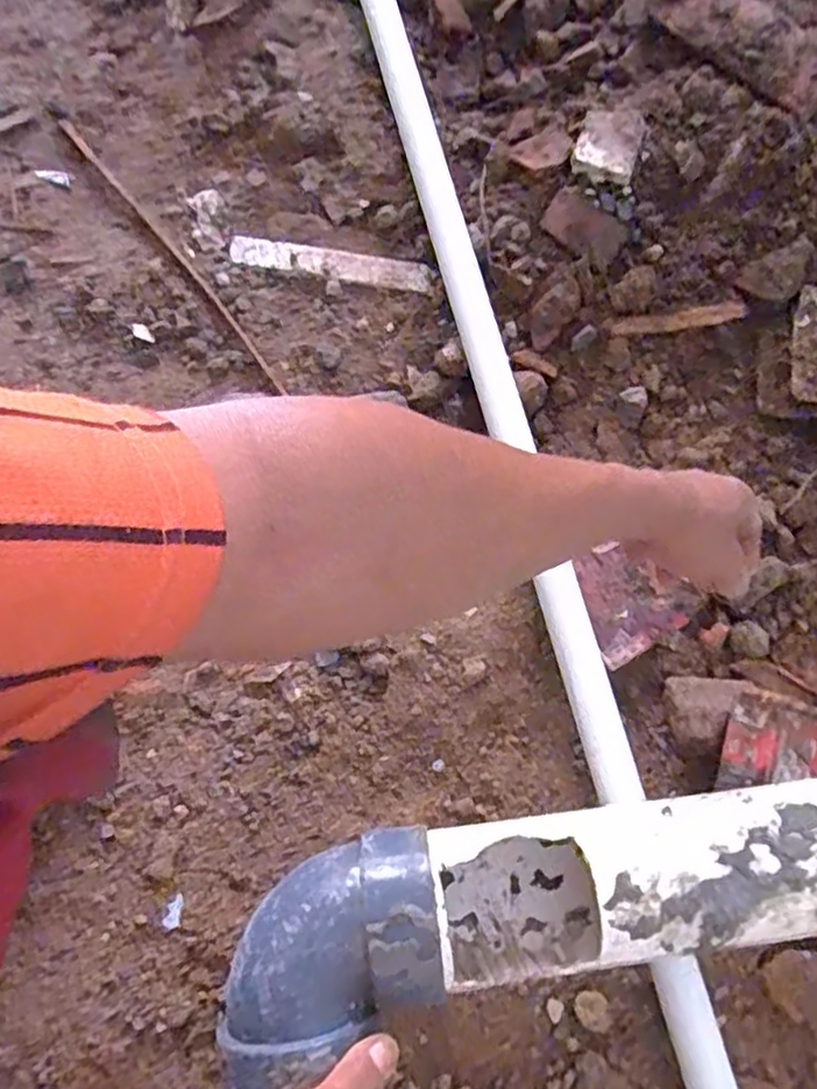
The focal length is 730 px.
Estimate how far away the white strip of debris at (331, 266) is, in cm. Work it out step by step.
Endpoints: (228, 250), (434, 280)
True size: about 18.7 cm
Apparent size = sqrt((434 - 228)^2 + (280 - 250)^2) = 208 px
Distance from the camera = focal length * true size / apparent size = 730 * 18.7 / 208 = 65.6 cm
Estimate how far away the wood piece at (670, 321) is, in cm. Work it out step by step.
Endpoints: (610, 332), (746, 309)
True size: about 11.5 cm
Apparent size = sqrt((746 - 610)^2 + (332 - 309)^2) = 138 px
Distance from the camera = focal length * true size / apparent size = 730 * 11.5 / 138 = 60.8 cm
